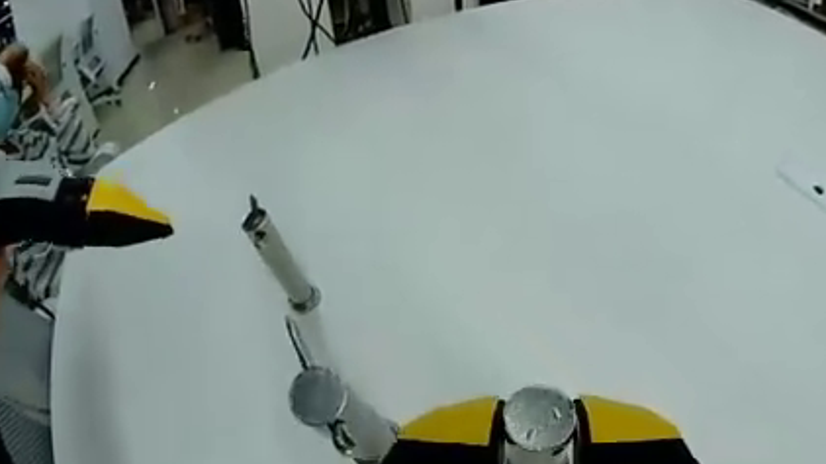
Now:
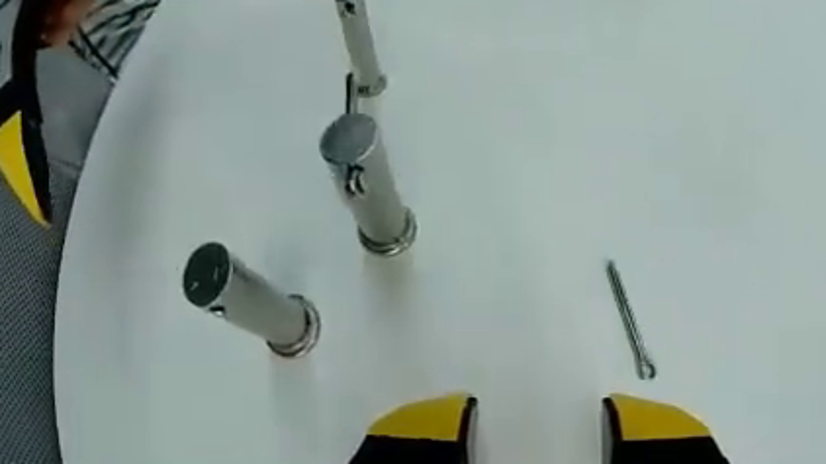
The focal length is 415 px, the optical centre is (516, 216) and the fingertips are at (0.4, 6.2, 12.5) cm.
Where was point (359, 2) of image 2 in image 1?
[267, 227]
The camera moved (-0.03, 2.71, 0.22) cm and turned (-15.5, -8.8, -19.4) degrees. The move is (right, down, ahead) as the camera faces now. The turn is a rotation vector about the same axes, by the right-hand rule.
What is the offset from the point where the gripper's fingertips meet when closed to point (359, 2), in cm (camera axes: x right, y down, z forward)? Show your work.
In image 1: (267, 227)
Lens distortion: too large to triangulate
Depth: about 15.9 cm
Right of the camera: about -7.1 cm
Down from the camera: about -9.6 cm
Offset = (right, down, depth) - fingertips = (-7.1, -9.6, 15.9) - (0.4, 6.2, 12.5) = (-7.5, -15.8, 3.4) cm
Would the fingertips close on that exact spot? no
